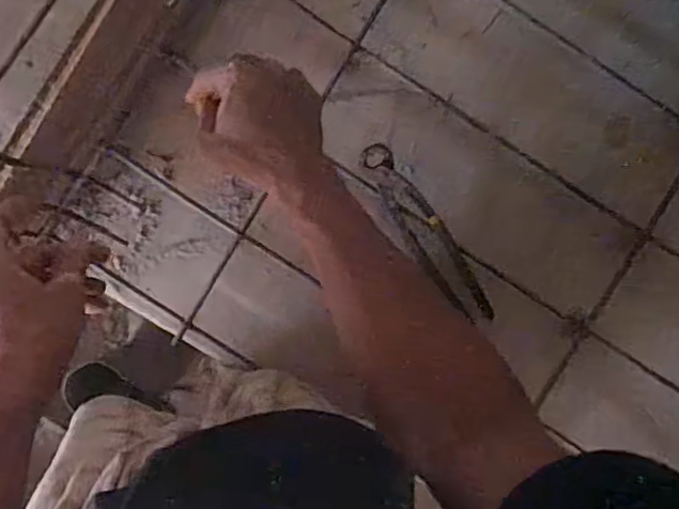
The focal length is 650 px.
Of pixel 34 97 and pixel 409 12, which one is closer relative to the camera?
pixel 34 97

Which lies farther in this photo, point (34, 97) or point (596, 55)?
point (596, 55)

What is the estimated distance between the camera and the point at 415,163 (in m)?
0.682

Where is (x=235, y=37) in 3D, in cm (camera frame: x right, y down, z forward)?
(-10.1, -21.3, 64.3)

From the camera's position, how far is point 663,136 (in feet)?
2.080

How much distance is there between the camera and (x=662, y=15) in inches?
25.60

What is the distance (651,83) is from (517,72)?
13.7 centimetres

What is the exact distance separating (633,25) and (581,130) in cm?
11.9

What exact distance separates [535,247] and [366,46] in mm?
273

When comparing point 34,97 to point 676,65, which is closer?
point 34,97

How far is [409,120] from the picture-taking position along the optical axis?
2.222 feet

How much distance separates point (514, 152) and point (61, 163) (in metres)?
0.441

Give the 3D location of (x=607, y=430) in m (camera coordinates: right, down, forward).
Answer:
(0.340, 0.223, 0.813)

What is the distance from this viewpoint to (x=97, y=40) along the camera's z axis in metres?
0.528

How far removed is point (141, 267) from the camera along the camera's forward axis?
671 mm

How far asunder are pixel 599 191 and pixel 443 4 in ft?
0.810

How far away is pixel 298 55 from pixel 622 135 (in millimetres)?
339

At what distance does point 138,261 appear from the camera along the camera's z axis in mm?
671

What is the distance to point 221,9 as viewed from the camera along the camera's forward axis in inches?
25.34

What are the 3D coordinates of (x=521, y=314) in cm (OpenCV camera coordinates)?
(19.7, 6.5, 69.7)

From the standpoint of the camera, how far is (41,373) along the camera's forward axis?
0.425 meters
